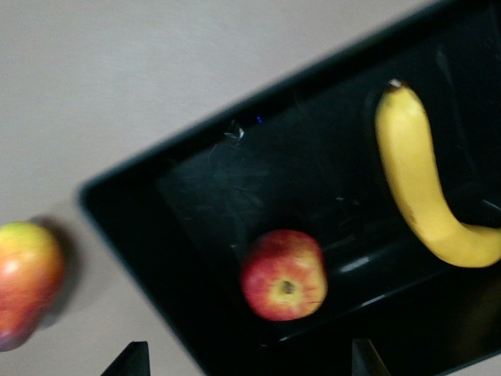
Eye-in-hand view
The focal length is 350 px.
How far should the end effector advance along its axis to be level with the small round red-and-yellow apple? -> 101 millimeters
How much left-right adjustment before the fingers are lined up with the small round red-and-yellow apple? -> right 17 millimeters
